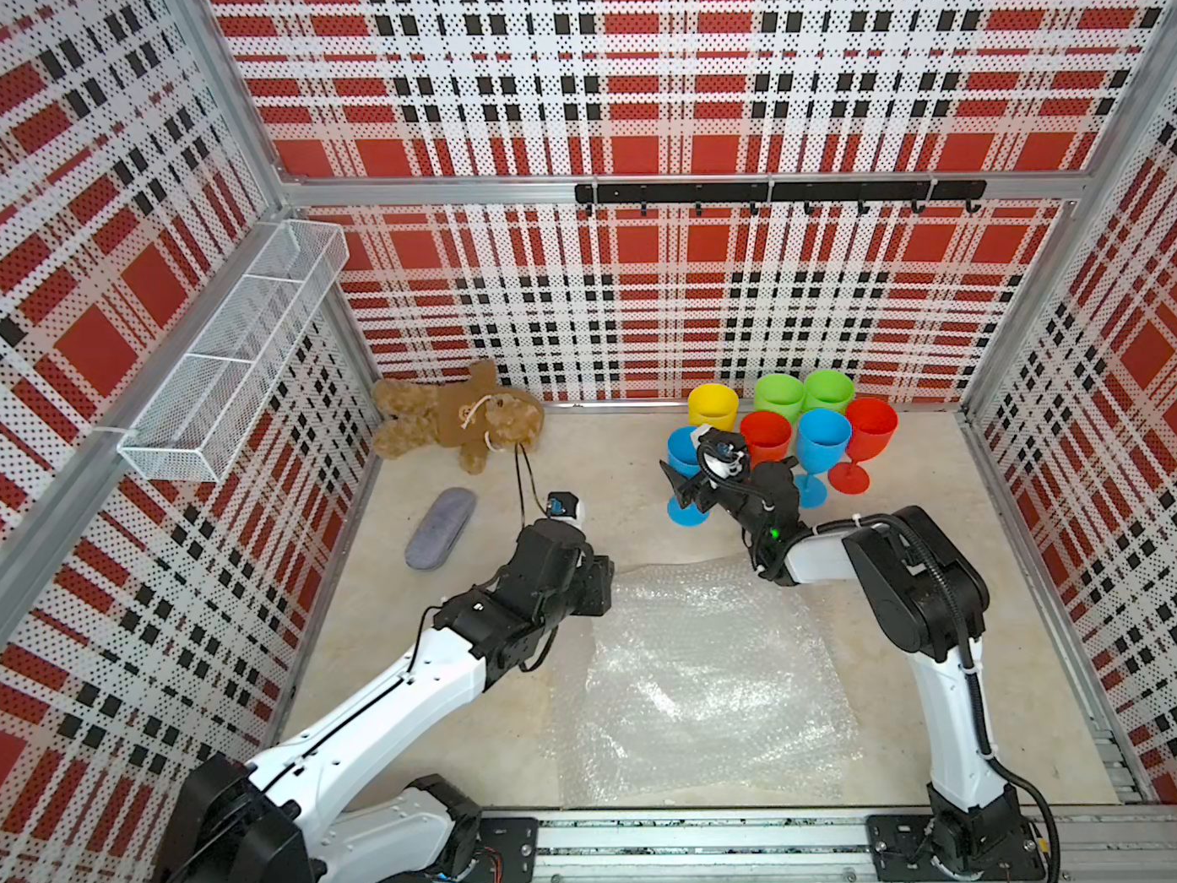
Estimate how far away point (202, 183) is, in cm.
78.2
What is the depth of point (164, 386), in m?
0.669
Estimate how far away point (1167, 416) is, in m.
0.809
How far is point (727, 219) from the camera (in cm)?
97.9
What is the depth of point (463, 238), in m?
0.997
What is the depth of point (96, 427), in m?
0.626
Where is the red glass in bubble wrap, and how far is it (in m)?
(870, 425), 0.989 m
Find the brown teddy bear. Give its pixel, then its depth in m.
(479, 417), 1.116 m
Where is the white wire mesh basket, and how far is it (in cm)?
(193, 430), 69.6 cm
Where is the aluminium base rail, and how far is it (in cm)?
(796, 879), 74.2 cm
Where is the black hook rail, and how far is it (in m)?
(920, 192), 0.904 m
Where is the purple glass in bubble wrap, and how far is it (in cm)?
(444, 518), 103.5 cm
